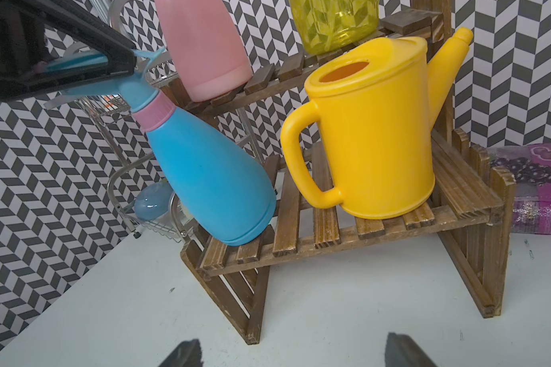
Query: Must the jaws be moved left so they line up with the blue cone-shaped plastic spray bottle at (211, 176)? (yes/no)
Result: yes
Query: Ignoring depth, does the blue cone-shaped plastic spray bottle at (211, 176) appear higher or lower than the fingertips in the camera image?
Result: higher
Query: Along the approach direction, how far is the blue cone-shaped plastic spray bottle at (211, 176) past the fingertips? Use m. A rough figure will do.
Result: roughly 0.16 m
